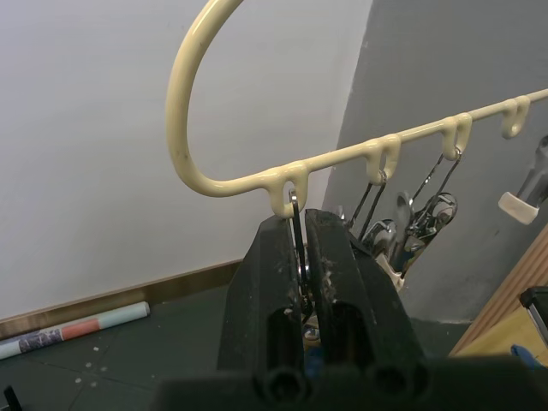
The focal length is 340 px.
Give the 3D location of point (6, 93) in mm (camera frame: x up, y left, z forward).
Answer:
(206, 504, 612)

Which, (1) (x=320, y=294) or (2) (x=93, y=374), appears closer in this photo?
(1) (x=320, y=294)

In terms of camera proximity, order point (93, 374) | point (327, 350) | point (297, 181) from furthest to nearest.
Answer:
point (93, 374) → point (297, 181) → point (327, 350)

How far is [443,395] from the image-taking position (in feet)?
0.150

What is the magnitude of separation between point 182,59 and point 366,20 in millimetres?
926

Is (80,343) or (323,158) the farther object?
(80,343)

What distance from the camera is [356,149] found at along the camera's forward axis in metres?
0.123

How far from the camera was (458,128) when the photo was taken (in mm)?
141

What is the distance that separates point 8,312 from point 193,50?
1090mm

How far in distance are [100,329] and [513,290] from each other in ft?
3.316

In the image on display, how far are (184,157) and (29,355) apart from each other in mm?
1110

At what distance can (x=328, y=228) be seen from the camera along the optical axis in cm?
8.4

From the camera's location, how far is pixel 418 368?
0.163 feet

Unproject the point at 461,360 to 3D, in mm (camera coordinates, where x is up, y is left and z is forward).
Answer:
(-23, -27, 50)

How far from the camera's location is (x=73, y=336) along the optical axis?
934mm

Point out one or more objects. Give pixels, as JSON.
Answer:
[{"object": "end clip", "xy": [295, 224]}]

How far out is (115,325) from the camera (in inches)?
38.91

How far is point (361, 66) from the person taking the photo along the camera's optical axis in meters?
0.868
